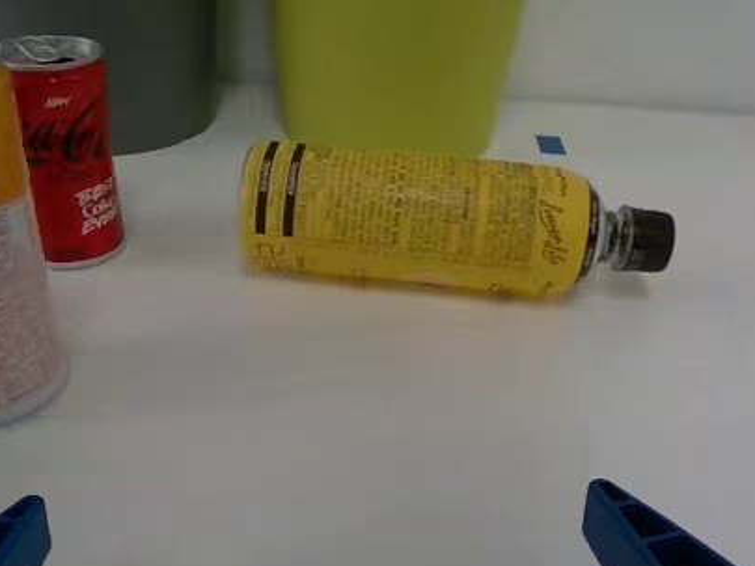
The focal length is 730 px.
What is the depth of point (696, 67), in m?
0.613
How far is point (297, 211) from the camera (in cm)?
34.2
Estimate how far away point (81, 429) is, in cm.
27.8
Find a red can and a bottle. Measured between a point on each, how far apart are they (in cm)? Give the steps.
Red can: pixel (60, 95), depth ≈ 32.7 cm
Bottle: pixel (493, 228), depth ≈ 33.2 cm
Difference across the image ≈ 20.4 cm
Depth difference = 33.2 - 32.7 = 0.5 cm
Straight-line distance = √(difference across the image² + depth difference²) = √(20.4² + 0.5²) = 20.4 cm
